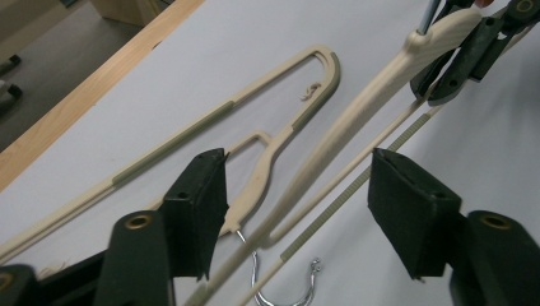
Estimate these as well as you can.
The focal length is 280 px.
> How far is the surface at (x=469, y=274) from me, looking through this camera?
2.5 in
> Please identify which of the surface at (x=419, y=204) and the surface at (x=192, y=117) is nearest the camera.
the surface at (x=419, y=204)
> What is the distance between the surface at (x=517, y=246) and the surface at (x=192, y=117), measured point to point?
12.0 in
> Estimate the camera's range to the surface at (x=293, y=96).
12.3 in
> Find the distance between the surface at (x=164, y=87) and the camera.
14.1 in
